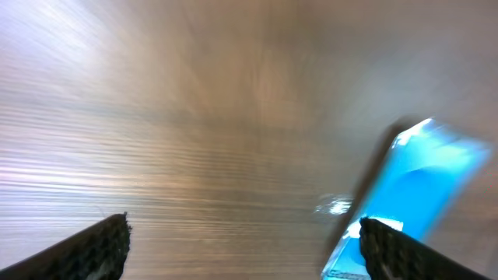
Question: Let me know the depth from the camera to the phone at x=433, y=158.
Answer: 18.4 cm

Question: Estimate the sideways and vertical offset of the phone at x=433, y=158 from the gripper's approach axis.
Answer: 13.5 cm right, then 2.0 cm down

